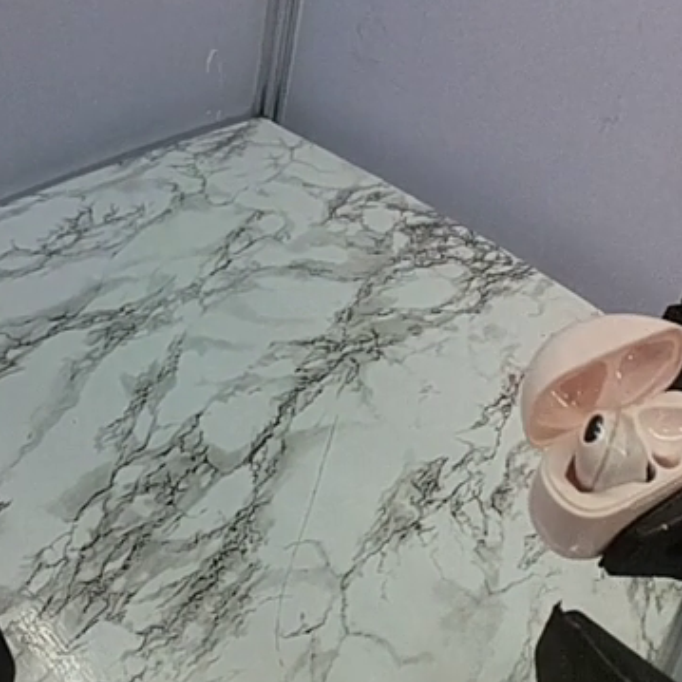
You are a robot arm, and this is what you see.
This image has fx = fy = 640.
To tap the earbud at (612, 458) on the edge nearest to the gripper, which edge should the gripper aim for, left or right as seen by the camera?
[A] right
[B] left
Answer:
[B] left
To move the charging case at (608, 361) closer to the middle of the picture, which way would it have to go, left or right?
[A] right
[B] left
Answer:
[B] left
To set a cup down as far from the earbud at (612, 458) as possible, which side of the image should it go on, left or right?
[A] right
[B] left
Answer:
[B] left
